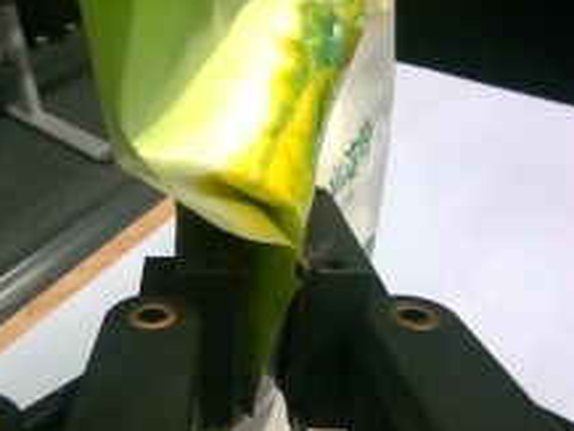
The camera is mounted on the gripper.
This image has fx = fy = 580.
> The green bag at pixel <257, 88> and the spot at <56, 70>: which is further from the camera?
The spot at <56, 70>.
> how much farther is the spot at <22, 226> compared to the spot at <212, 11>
Approximately 1319mm.
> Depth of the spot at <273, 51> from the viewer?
Approximately 78mm.
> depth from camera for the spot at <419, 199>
Approximately 490mm.
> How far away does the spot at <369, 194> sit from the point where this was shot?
Approximately 161mm.
